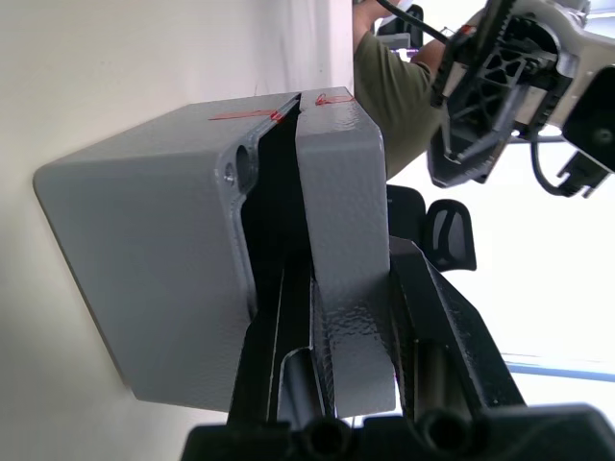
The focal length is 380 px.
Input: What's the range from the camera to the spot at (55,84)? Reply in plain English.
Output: 79 millimetres or so.
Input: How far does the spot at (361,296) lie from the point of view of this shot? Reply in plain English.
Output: That's 78 millimetres.
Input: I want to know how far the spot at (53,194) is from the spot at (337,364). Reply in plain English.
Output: Roughly 70 millimetres.
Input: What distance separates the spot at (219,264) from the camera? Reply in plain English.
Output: 75 millimetres or so.
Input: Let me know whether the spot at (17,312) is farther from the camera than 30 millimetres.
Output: Yep
